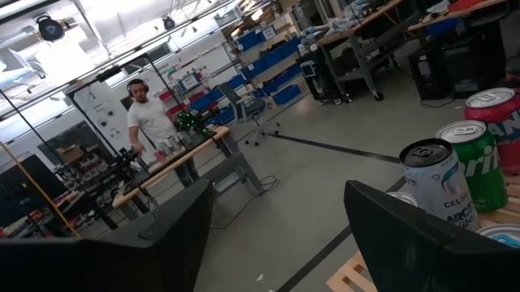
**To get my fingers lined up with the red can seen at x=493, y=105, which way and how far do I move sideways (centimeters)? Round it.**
31 to the right

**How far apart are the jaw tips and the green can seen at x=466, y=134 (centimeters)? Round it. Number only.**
35

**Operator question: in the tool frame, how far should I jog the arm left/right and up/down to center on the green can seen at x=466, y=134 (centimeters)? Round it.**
26 to the right, 4 down

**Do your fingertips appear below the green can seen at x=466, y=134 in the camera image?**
yes

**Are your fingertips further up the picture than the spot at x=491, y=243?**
yes

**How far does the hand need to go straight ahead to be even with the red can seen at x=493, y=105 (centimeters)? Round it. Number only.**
27

